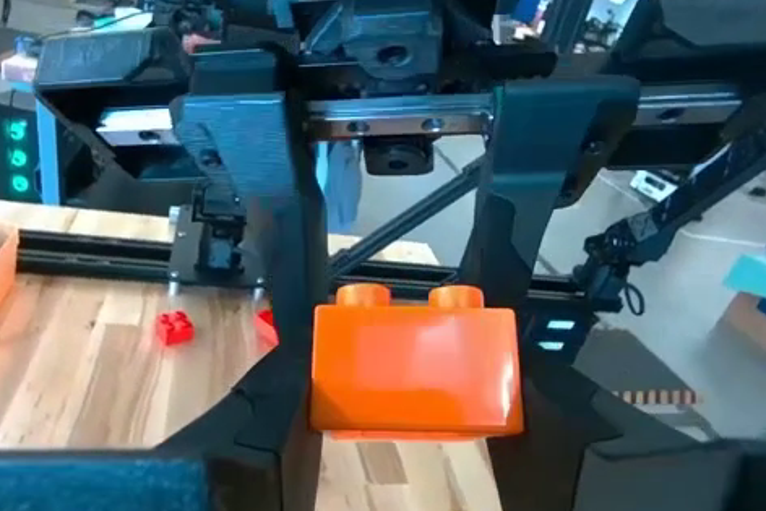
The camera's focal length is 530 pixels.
Can the hand, opened 2 inches, get around the smaller orange block at column 417, row 365?
1: No
2: Yes

2

I need the length of the smaller orange block at column 417, row 365.
1: 2.0 inches
2: 3.2 inches
3: 1.3 inches
4: 0.8 inches

3

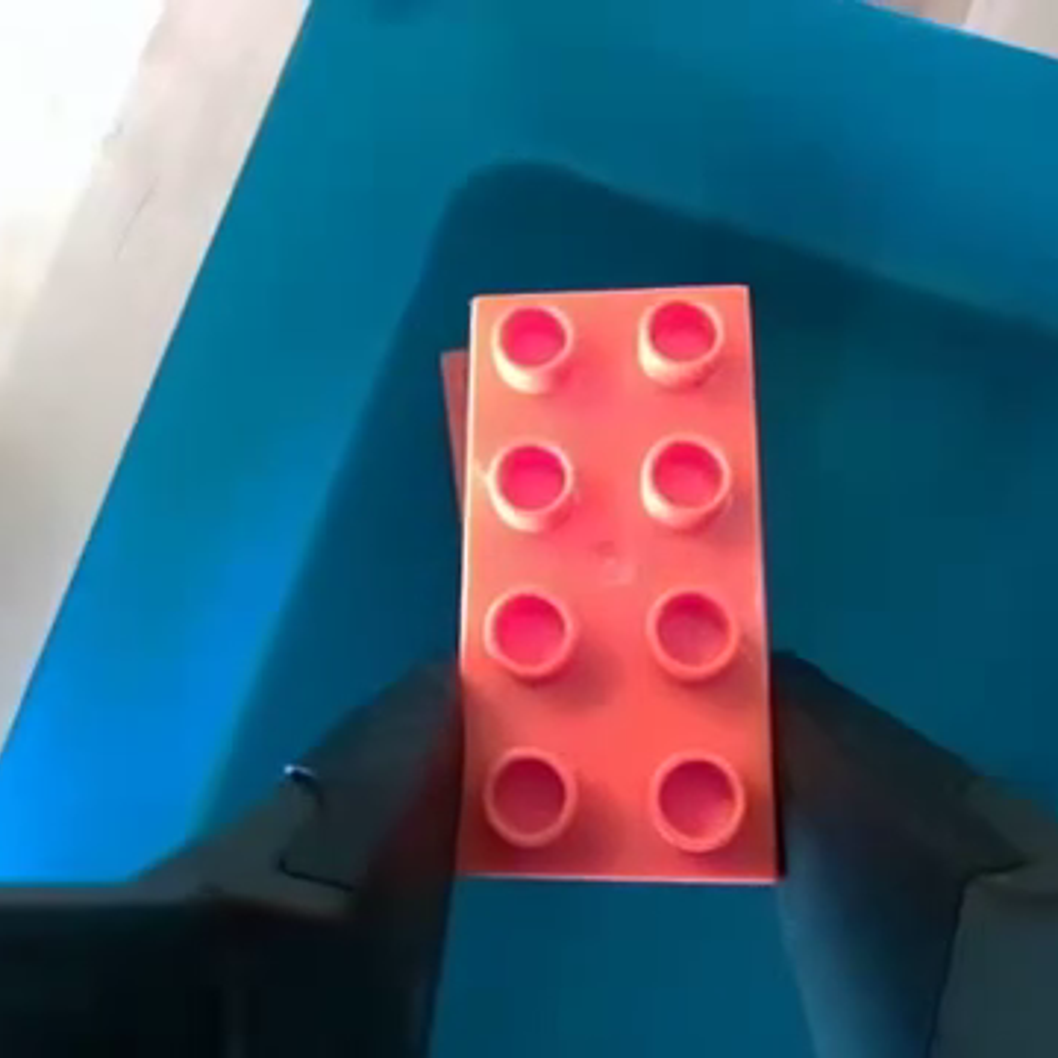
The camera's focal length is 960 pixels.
Can the hand, opened 2 inches, get around the orange block at column 615, row 633?
1: No
2: Yes

2

I need the length of the orange block at column 615, row 633.
1: 1.4 inches
2: 4.3 inches
3: 2.4 inches

3

